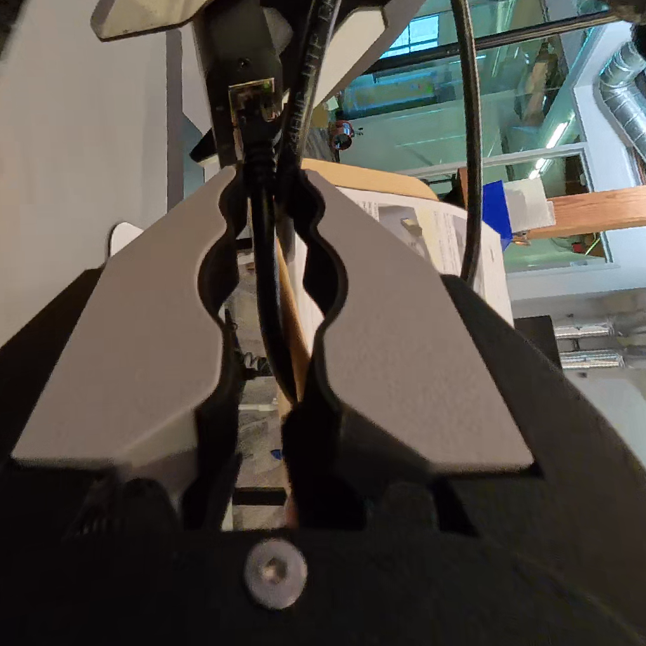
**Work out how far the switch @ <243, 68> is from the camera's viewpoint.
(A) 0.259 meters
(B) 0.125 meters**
(B)

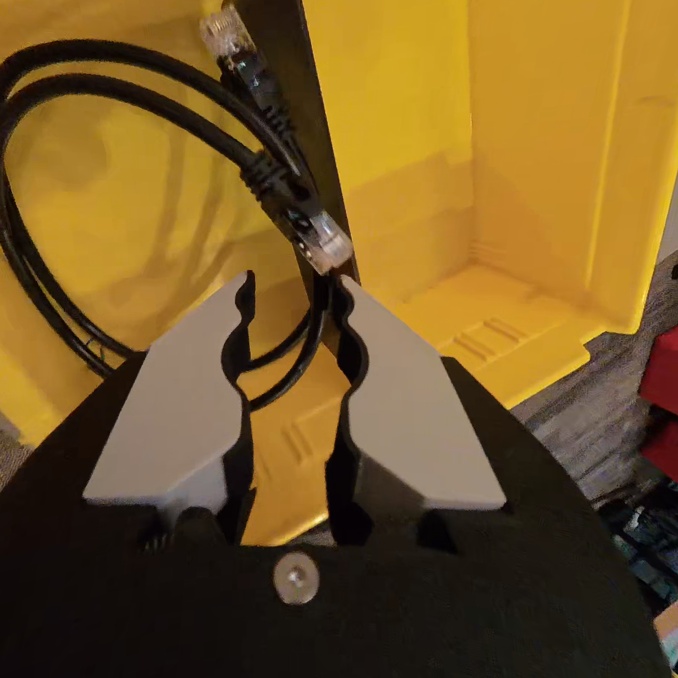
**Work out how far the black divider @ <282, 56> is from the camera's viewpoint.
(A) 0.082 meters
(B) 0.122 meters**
(B)

